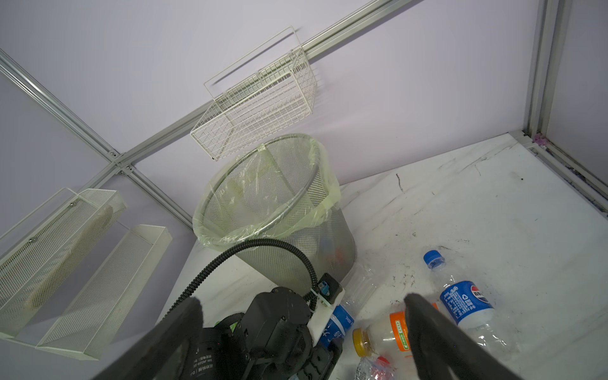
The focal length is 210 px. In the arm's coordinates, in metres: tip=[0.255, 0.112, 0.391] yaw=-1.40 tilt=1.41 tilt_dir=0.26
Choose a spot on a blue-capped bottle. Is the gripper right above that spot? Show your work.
Blue-capped bottle: pixel (467, 299)
Where the gripper would land: below the image
Error right in the image ~ 0.112 m
Error up in the image ~ 0.109 m
Image right, in the arm's axes = (cos(yaw), sin(yaw)) = (cos(-1.40), sin(-1.40)) = (0.170, -0.985)
Image up, in the arm's axes = (-sin(yaw), cos(yaw)) = (0.985, 0.170)
Move = error right * image right + error up * image up = 0.112 * (0.170, -0.985) + 0.109 * (0.985, 0.170) = (0.126, -0.092) m
Goal = tip + move = (0.255, 0.112) + (0.126, -0.092) = (0.381, 0.020) m
Length of the move = sqrt(0.126**2 + (-0.092)**2) = 0.156 m
Lined up (within 0.02 m)? 0.156 >= 0.02, so no
